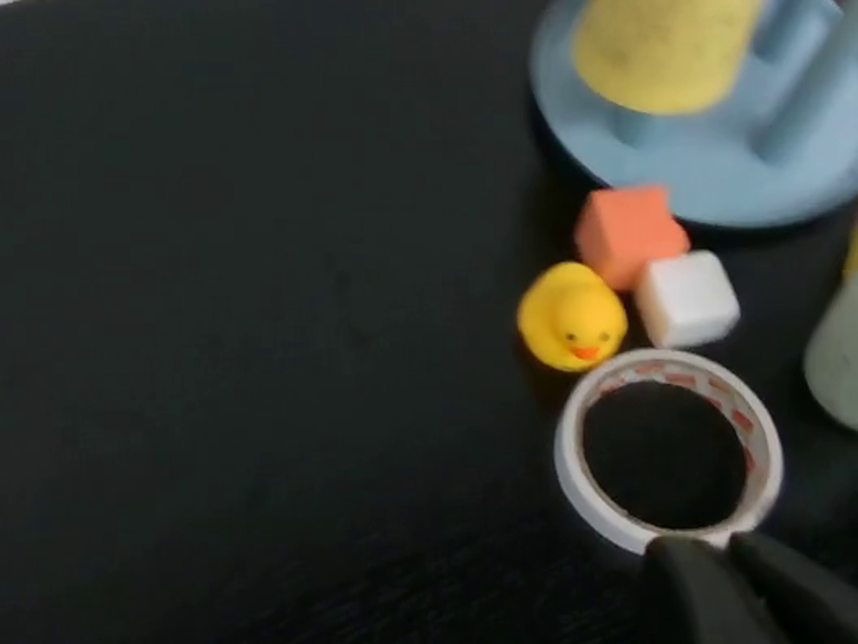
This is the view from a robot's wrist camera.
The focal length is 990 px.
How wide should I open the fingers to get around the orange block at 628,230 (metres)? The orange block at 628,230 has a width of 0.046 m.
How far does the orange block at 628,230 sit from the white block at 686,300 (metres)? The straight-line distance between the white block at 686,300 and the orange block at 628,230 is 0.044 m.
